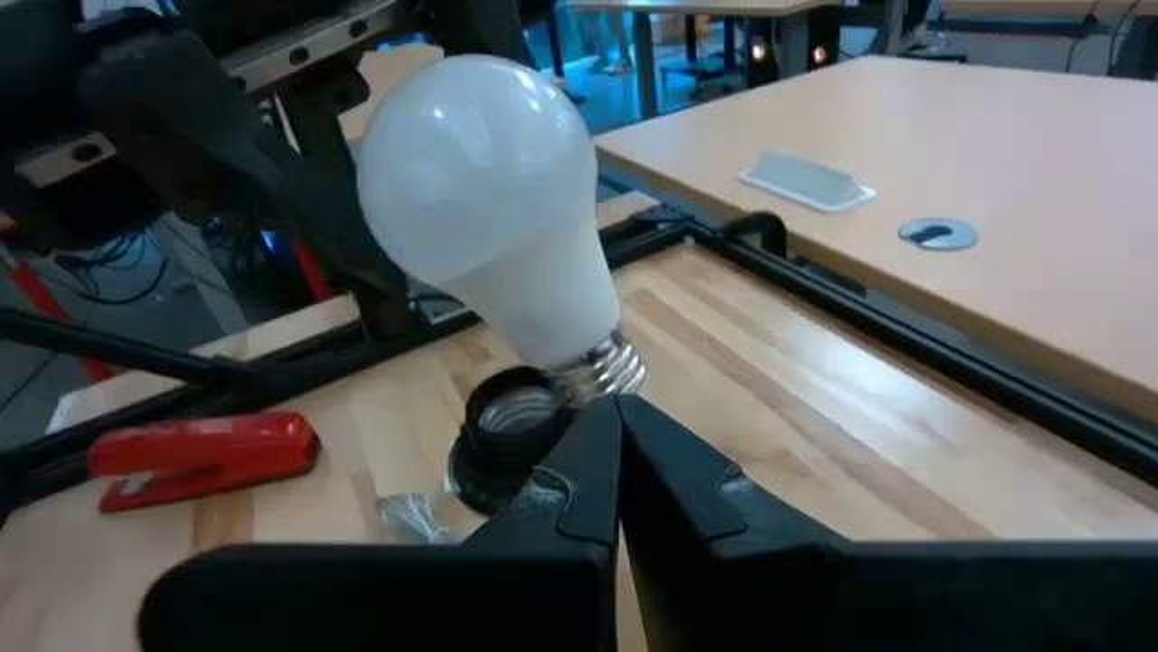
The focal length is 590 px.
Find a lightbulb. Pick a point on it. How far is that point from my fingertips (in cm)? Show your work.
Where the fingertips would meet: at (634, 419), depth ≈ 10.9 cm
Lightbulb: at (476, 171), depth ≈ 12.2 cm
Ahead = object depth - fingertip depth = 12.2 - 10.9 = 1.3 cm
Right of the fingertips ≈ -3.1 cm
Down from the fingertips ≈ -4.9 cm
Straight-line distance = sqrt(ahead^2 + right^2 + down^2) = sqrt(1.3^2 + (-3.1)^2 + (-4.9)^2) = 5.9 cm
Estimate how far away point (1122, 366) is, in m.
0.44
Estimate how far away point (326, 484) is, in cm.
47.5
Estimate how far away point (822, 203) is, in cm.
72.9
